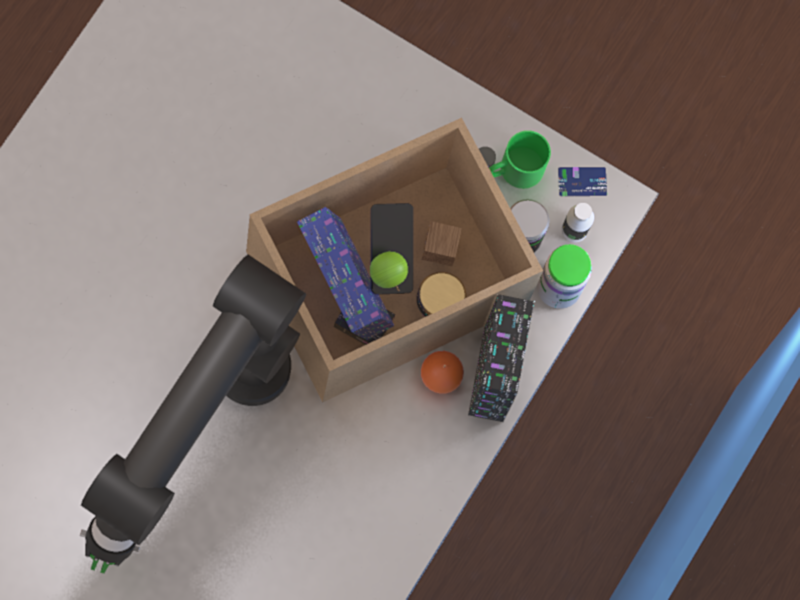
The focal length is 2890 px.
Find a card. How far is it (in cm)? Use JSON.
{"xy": [582, 181], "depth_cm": 511.8}
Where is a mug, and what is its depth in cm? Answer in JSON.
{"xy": [524, 160], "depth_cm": 511.7}
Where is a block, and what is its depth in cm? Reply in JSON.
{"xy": [441, 243], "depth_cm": 500.6}
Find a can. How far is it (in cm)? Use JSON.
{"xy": [439, 292], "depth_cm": 500.3}
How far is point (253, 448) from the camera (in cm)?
494.2
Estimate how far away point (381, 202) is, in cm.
507.6
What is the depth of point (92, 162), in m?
5.06
